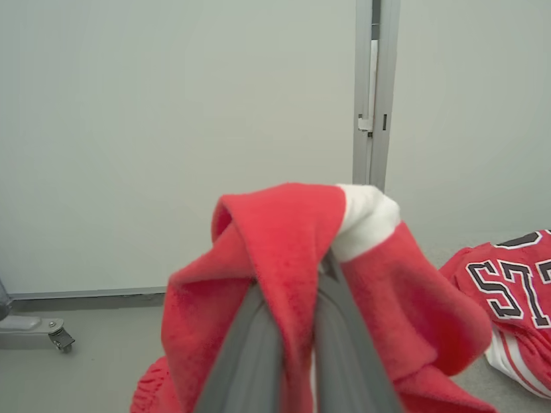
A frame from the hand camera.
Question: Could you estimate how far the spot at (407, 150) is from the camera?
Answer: about 72.7 cm

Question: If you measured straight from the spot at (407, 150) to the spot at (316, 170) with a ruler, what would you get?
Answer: about 21.0 cm

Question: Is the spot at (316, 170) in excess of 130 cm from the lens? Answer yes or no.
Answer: no

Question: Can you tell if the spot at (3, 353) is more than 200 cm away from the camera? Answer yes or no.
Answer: no

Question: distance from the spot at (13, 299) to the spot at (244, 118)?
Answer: about 80.6 cm

